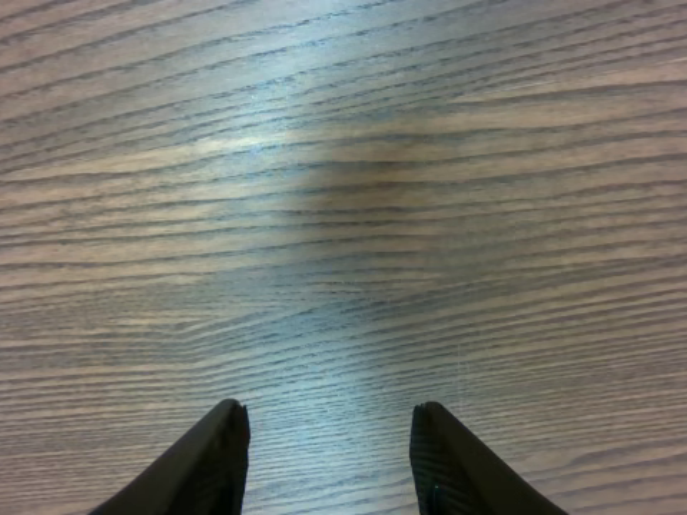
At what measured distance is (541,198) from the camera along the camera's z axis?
0.180 meters

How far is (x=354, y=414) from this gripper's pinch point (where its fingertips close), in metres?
0.122

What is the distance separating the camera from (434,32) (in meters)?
0.161

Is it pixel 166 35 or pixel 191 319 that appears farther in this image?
pixel 191 319

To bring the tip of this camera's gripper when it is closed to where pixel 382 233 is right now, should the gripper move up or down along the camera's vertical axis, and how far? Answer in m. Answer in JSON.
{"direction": "up", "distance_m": 0.044}

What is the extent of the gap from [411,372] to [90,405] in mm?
147

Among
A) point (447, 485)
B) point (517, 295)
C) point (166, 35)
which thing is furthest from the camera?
point (517, 295)

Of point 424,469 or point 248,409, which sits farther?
point 248,409

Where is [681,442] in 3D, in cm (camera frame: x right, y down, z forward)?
(15.4, 8.5, 21.5)

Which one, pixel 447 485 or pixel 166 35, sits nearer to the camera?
pixel 447 485

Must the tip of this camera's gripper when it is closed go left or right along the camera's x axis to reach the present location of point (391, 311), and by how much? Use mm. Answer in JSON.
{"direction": "right", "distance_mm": 23}

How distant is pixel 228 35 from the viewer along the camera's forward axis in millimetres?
161

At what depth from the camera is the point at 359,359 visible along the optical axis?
202 mm

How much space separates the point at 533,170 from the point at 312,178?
0.273ft

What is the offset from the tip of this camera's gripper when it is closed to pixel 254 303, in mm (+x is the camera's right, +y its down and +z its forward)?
(-34, -15, 99)

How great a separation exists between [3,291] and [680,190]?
0.276 meters

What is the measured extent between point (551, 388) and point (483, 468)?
160mm

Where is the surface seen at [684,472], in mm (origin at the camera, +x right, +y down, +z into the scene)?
(159, 101, 221)

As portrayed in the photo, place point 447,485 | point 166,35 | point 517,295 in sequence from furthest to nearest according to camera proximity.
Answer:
point 517,295 → point 166,35 → point 447,485

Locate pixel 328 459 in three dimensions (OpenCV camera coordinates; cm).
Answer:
(-0.7, 9.5, 21.9)

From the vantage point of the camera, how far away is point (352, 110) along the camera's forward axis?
169 millimetres

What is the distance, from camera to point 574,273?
19.0 cm

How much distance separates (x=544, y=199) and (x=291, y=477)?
169mm

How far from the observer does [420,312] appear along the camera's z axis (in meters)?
0.195

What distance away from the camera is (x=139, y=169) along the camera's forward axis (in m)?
0.176

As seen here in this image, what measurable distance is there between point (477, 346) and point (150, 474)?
0.161 m

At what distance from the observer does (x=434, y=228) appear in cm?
18.3
